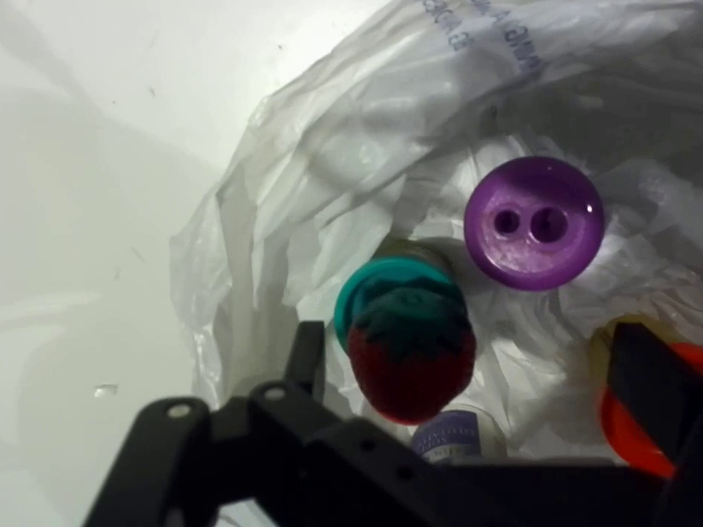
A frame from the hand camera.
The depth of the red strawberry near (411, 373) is 16.0 centimetres.
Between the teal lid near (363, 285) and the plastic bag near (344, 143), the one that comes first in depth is the plastic bag.
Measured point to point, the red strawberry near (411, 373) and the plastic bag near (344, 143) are 7.5 centimetres apart.
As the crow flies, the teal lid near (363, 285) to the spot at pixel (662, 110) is 13.5 centimetres.
